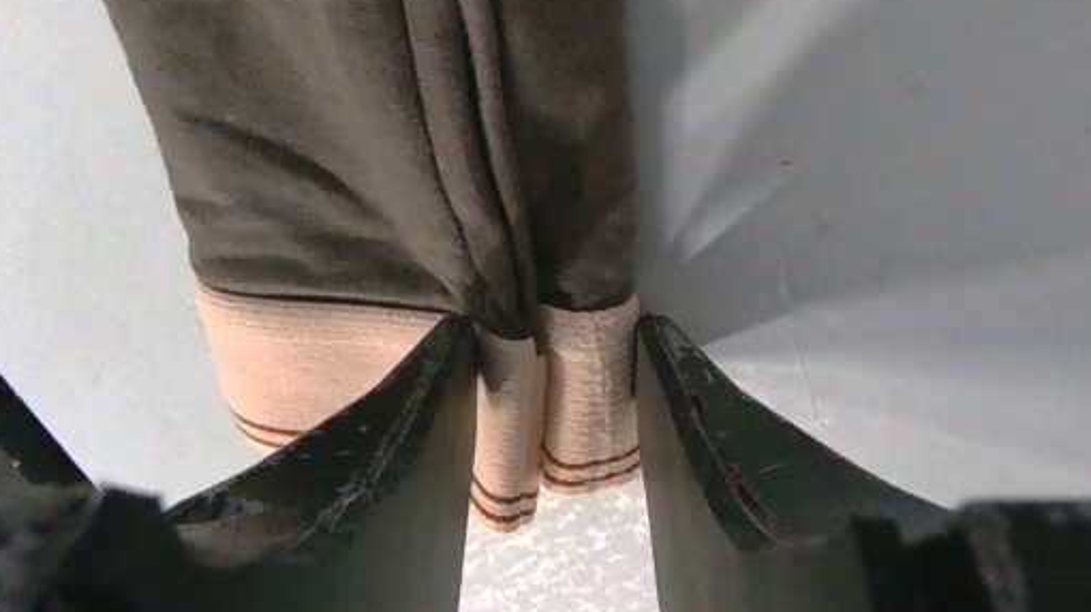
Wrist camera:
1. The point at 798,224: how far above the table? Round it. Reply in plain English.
Relative to the table, the height of the point at 798,224 is 0 cm.
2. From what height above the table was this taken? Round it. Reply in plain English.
The lens's height over the table is 12 cm.
